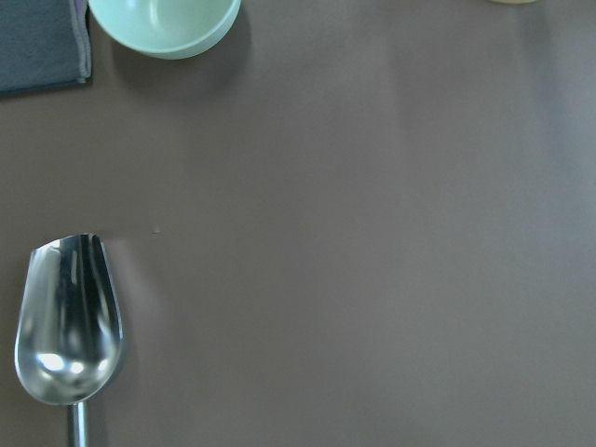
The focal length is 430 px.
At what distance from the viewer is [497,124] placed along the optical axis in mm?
381

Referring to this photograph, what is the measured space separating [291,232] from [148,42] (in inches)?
8.47

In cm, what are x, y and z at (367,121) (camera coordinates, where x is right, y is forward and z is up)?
(6.2, 39.0, 9.1)

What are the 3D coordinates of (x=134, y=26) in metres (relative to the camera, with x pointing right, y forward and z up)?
(-0.148, 0.388, 0.177)

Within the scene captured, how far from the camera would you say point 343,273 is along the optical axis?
1.270 feet

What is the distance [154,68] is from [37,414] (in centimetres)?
34.6

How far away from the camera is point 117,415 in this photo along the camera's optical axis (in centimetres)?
39.9

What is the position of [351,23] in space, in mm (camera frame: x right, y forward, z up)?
(48, 395, 182)

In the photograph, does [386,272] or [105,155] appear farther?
[105,155]

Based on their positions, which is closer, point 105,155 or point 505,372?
point 505,372

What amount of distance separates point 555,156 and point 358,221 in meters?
0.18

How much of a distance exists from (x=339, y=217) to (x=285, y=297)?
8.8 cm

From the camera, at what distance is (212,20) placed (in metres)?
0.40

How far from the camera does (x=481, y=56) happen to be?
38.4 centimetres

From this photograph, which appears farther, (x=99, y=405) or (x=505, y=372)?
(x=99, y=405)

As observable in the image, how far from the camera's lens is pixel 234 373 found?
0.39 m

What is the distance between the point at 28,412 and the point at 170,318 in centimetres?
16.5

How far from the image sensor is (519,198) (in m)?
0.38

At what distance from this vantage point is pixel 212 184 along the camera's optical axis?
15.73 inches

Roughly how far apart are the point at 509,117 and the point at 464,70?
5.8 centimetres

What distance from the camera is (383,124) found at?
389 millimetres
